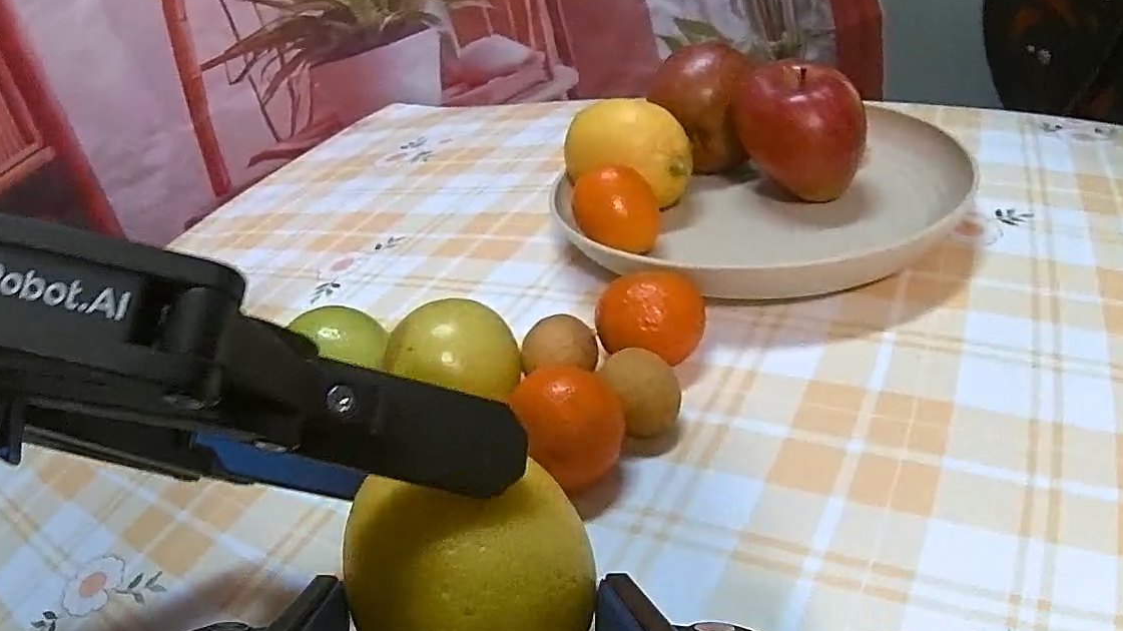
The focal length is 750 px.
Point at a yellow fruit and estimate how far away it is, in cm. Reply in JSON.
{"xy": [470, 600], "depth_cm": 12.3}
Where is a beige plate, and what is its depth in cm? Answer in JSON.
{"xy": [748, 243], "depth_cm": 29.2}
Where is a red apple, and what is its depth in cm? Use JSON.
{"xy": [798, 116], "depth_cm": 27.0}
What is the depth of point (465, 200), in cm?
42.8
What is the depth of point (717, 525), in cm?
19.3
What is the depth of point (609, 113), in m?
0.315
